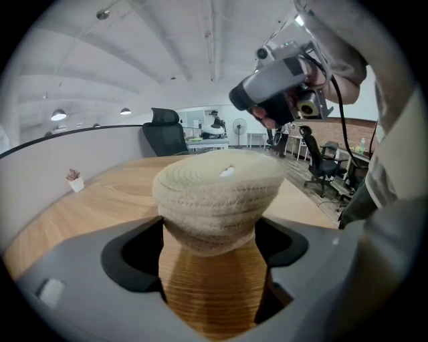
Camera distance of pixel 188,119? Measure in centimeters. about 511.7 centimeters
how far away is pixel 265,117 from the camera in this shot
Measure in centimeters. about 14.1 centimeters
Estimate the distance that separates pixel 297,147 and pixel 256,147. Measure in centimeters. about 201.4 centimeters
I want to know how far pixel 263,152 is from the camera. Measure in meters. about 4.017 meters
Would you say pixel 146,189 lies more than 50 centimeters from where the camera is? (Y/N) N
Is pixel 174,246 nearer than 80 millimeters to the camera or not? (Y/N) N
